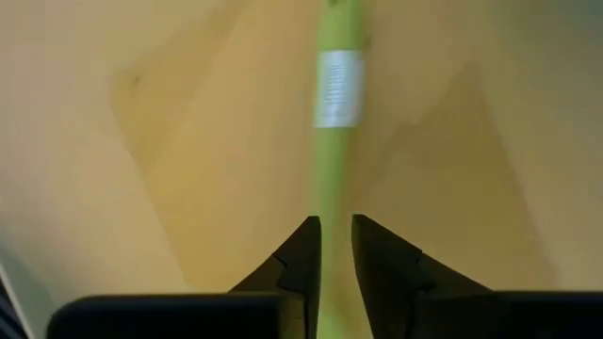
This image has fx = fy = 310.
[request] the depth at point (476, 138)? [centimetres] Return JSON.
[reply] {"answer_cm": 12.0}
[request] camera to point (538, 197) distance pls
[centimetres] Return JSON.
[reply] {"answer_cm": 11.8}
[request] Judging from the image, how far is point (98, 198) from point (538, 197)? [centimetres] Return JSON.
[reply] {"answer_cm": 21.0}
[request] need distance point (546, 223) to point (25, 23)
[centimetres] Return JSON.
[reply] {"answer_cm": 26.8}
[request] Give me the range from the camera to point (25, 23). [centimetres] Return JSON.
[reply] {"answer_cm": 16.2}
